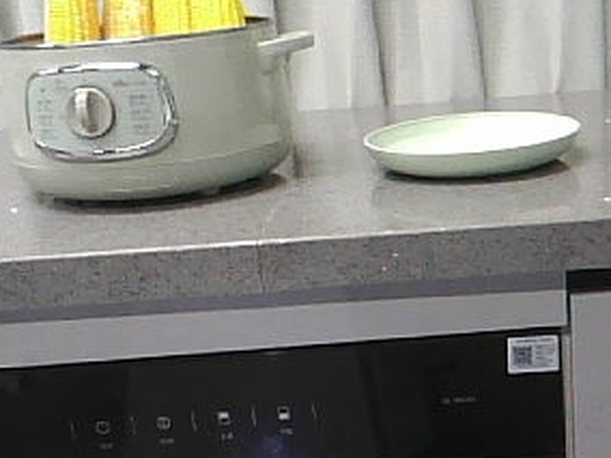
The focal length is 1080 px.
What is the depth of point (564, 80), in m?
1.371
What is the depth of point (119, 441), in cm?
85.4
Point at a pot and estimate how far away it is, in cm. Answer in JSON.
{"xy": [164, 115], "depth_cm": 85.8}
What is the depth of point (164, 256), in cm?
78.2
